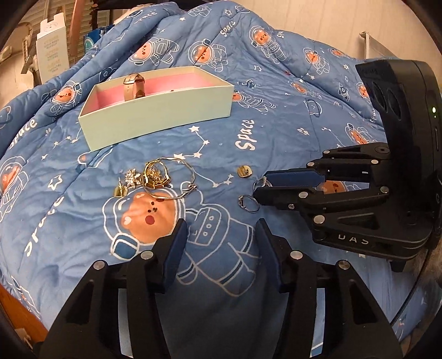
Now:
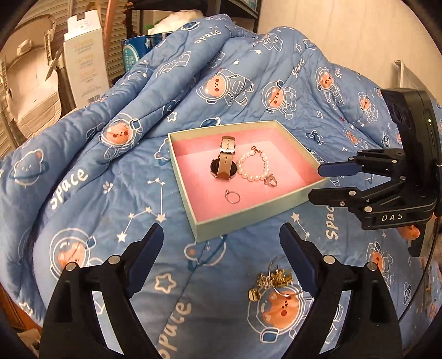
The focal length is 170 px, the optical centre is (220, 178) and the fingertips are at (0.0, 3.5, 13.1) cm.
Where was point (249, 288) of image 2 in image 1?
[117, 185]
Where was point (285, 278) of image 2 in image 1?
[162, 178]
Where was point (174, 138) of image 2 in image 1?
[99, 89]
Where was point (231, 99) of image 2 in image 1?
[157, 59]
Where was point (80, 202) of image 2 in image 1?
[27, 140]
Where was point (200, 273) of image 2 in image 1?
[83, 173]
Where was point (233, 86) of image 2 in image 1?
[158, 48]
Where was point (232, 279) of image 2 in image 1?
[105, 175]
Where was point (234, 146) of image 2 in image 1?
[136, 78]
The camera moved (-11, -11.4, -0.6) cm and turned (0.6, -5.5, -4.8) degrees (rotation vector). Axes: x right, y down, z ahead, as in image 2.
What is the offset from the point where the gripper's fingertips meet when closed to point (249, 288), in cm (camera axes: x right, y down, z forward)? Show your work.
Same point in image 1: (117, 185)
Lens distortion: too large to triangulate
Depth by eye ≈ 14.7 cm
Right of the camera ≈ 3.0 cm
Down from the camera ≈ 11.4 cm
Offset = (right, down, depth) − fingertips = (3.0, 11.4, 14.7) − (0.0, 3.5, 13.1) = (3.0, 7.9, 1.6) cm
Between the fingers? no
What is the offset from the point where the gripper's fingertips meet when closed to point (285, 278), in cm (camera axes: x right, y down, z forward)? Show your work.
Same point in image 1: (162, 178)
Lens distortion: too large to triangulate
Depth by eye ≈ 15.5 cm
Right of the camera ≈ 7.2 cm
Down from the camera ≈ 11.1 cm
Offset = (right, down, depth) − fingertips = (7.2, 11.1, 15.5) − (0.0, 3.5, 13.1) = (7.2, 7.6, 2.4) cm
Between the fingers? no
